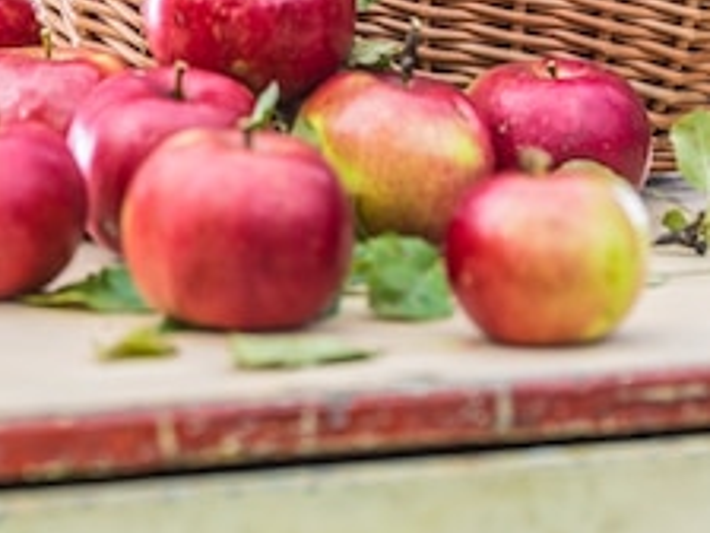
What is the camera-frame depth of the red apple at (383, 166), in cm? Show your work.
Edge pixels: (295, 131), (487, 131)
True size across the line of sight ≈ 6.7 cm
Apparent size = 487 − 295 = 192 px
Focal length ≈ 6640 px
Distance from the camera = focal length × true size ÷ apparent size = 6640 × 6.7 ÷ 192 = 231.7 cm
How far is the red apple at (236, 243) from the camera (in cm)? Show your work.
Edge pixels: (120, 230), (354, 230)
True size across the line of sight ≈ 7.8 cm
Apparent size = 354 − 120 = 234 px
Distance from the camera = focal length × true size ÷ apparent size = 6640 × 7.8 ÷ 234 = 221.3 cm
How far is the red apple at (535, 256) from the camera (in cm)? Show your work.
Edge pixels: (444, 256), (650, 256)
True size across the line of sight ≈ 6.8 cm
Apparent size = 650 − 444 = 206 px
Distance from the camera = focal length × true size ÷ apparent size = 6640 × 6.8 ÷ 206 = 219.2 cm
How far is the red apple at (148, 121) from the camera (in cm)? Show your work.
Edge pixels: (242, 85), (93, 240)
True size across the line of sight ≈ 7.4 cm
Apparent size = √((242 − 93)² + (240 − 85)²) = 215 px
Distance from the camera = focal length × true size ÷ apparent size = 6640 × 7.4 ÷ 215 = 228.5 cm
